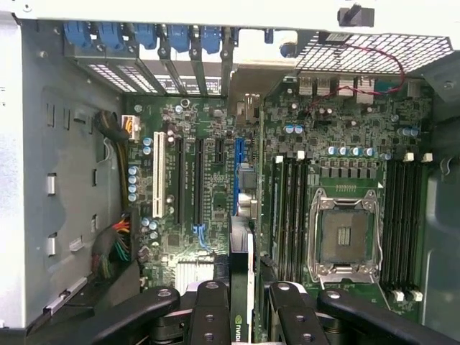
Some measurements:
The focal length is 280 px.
Operator: I need the width of the CPU socket.
Robot: 7.8 cm
Operator: Which one's nearer, the gpu or the CPU socket?
Robot: The gpu
Operator: Between the motherboard at (215, 144) and the CPU socket at (345, 233), what's the distance?
Robot: 16.9 cm
